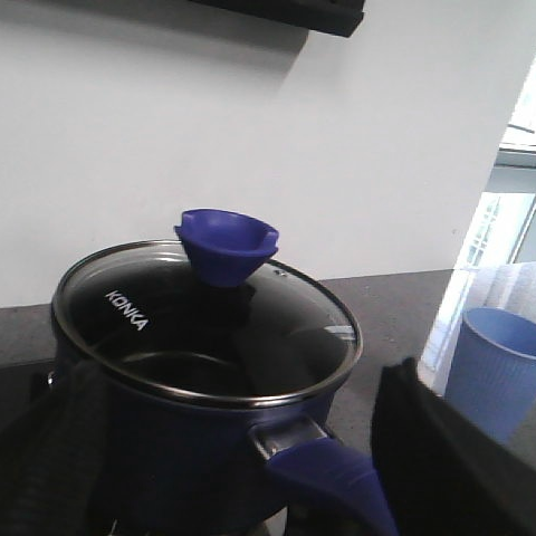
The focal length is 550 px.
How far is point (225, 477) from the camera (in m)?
0.253
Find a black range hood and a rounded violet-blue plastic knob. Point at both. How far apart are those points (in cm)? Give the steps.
Black range hood: pixel (336, 17), depth ~ 50.7 cm
Rounded violet-blue plastic knob: pixel (237, 235), depth ~ 30.9 cm
Offset across the image ~ 22.1 cm
Depth offset = 50.7 - 30.9 = 19.8 cm
Distance = sqrt(offset across the image**2 + depth offset**2) = sqrt(22.1**2 + 19.8**2) = 29.7 cm
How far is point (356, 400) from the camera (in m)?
0.502
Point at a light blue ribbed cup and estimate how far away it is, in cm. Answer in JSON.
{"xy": [507, 356], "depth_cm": 42.8}
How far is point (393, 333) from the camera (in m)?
0.629
